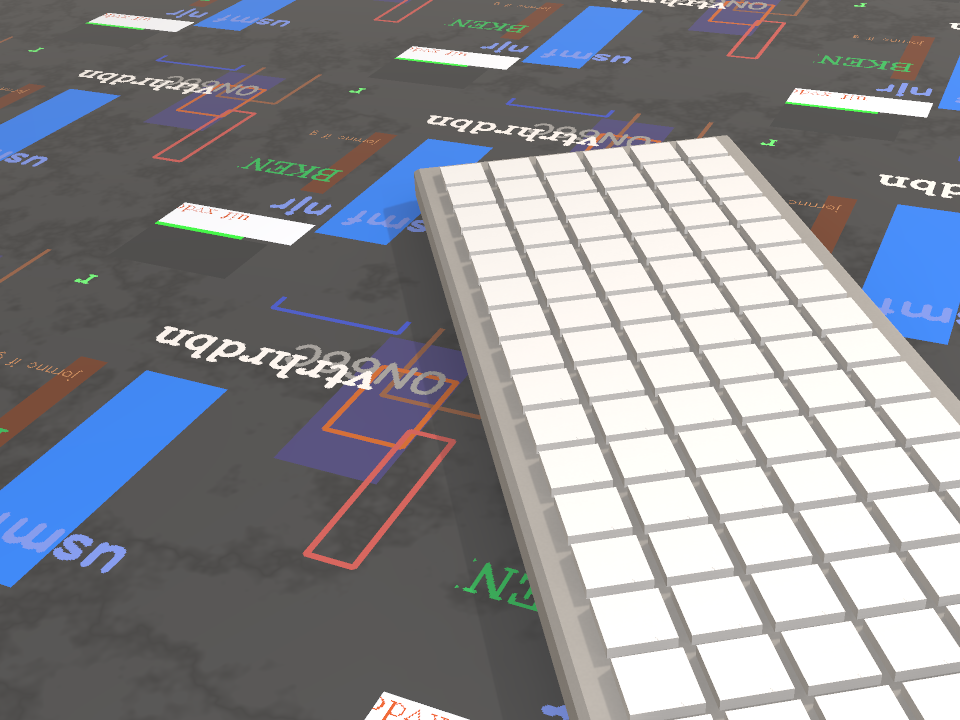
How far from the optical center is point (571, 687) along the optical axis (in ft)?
0.891

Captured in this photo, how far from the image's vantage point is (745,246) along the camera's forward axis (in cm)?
42.8

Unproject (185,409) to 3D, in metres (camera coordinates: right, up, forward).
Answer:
(-0.090, -0.015, 0.391)

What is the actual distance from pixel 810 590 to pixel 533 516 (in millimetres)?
70

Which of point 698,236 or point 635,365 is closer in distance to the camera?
point 635,365

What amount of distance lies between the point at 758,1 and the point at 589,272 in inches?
13.90

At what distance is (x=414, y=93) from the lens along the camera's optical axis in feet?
2.007

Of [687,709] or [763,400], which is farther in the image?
[763,400]

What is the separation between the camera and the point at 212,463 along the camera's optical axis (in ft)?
1.202

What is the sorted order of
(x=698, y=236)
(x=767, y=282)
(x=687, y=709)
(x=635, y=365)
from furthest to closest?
(x=698, y=236) > (x=767, y=282) > (x=635, y=365) > (x=687, y=709)

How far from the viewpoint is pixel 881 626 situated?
276 mm

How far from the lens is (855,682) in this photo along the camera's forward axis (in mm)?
265

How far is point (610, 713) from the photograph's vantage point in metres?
0.263

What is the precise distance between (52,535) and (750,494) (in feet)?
0.606

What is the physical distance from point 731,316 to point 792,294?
2.6 centimetres

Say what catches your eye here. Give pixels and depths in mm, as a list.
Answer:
- keyboard (703, 440): 336 mm

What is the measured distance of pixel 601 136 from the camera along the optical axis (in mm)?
557

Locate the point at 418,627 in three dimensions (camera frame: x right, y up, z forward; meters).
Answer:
(-0.015, -0.064, 0.306)
